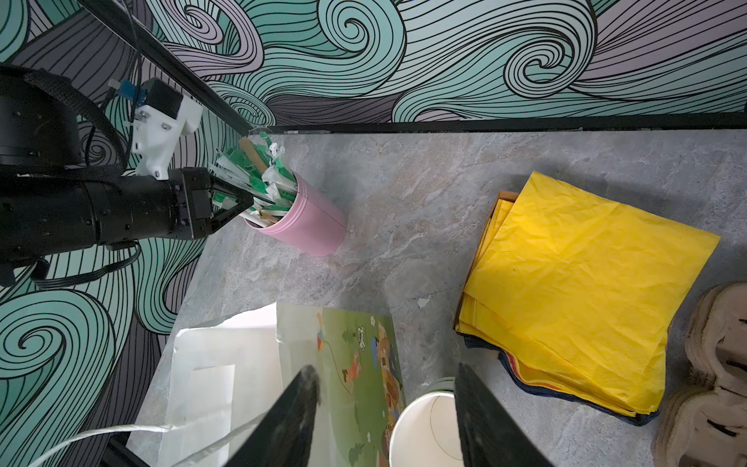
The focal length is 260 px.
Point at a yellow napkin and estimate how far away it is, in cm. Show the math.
Location: (586, 283)
Edges: (545, 395), (613, 201)
Apparent size = √((613 - 545)² + (395 - 201)²) = 206 px
Physical size ≈ 24.4 cm
Depth = focal length × physical size / apparent size = 260 × 24.4 / 206 = 30.8 cm
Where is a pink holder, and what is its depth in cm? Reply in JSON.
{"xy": [311, 227], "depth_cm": 44.1}
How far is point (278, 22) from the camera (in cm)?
45.2
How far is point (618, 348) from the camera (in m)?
0.298
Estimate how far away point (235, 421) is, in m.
0.254
